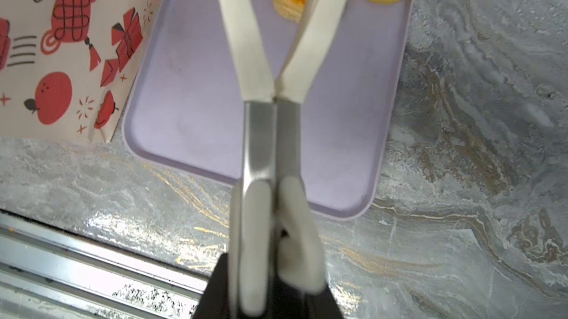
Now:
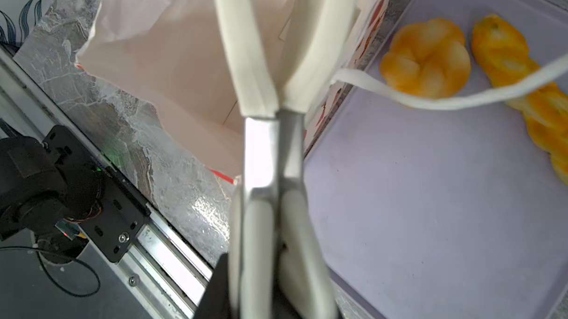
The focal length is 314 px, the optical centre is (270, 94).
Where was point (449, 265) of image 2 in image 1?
[306, 112]
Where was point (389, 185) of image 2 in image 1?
[232, 64]
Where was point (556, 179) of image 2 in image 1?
[367, 1]
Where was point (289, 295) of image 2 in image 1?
moved
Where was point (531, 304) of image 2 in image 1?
[378, 112]
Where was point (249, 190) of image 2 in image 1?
moved
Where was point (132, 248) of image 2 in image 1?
out of view
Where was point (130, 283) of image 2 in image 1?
out of view
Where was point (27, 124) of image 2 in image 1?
out of view
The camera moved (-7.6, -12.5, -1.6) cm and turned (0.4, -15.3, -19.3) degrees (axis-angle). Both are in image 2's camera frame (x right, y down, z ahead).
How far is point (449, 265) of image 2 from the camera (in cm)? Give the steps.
Same point in image 1: (306, 112)
Lens distortion: small, but non-square pixels can throw off triangulation
Depth ≈ 33.6 cm
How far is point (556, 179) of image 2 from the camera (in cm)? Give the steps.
Same point in image 1: (367, 1)
Lens distortion: small, but non-square pixels can throw off triangulation
Depth ≈ 33.4 cm
